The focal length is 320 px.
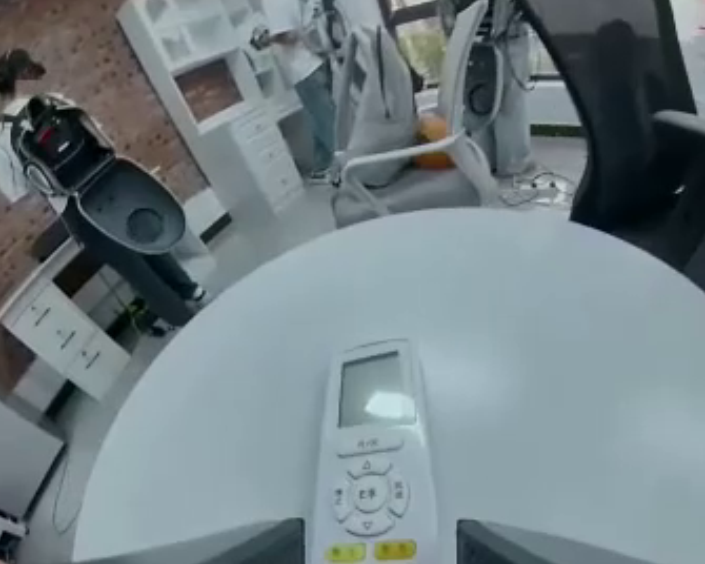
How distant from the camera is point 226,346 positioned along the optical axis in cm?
25.1

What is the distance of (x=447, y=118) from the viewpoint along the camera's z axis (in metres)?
0.801

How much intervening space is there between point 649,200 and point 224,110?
290.5 cm

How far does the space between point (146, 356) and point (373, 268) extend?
1824 millimetres

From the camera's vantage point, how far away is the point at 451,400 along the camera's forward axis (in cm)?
14.6

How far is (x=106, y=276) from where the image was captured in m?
1.857

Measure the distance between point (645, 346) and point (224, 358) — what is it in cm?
28.3

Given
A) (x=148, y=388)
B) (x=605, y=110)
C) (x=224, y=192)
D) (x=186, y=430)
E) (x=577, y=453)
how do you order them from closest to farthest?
(x=577, y=453)
(x=186, y=430)
(x=148, y=388)
(x=605, y=110)
(x=224, y=192)

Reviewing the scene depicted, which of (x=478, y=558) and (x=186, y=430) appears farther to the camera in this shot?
(x=186, y=430)

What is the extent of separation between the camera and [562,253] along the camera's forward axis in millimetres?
199

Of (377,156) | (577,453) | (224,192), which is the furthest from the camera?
(224,192)

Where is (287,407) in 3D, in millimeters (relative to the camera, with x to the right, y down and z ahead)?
(-41, 74, 181)

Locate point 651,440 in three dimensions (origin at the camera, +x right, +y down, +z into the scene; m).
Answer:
(0.131, 0.061, 0.092)

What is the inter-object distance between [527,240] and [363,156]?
2.172ft

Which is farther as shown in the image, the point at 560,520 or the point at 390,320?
the point at 390,320

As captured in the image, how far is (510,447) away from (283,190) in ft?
8.377

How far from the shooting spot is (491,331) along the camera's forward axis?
170mm

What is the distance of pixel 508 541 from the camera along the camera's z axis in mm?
63

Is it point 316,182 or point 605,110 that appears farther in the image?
point 316,182

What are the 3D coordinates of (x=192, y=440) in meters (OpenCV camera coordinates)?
(-0.111, 0.101, 0.186)

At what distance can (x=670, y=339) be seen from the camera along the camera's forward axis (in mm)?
123

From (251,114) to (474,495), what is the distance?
2.625 metres

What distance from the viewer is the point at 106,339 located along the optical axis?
151.2 centimetres
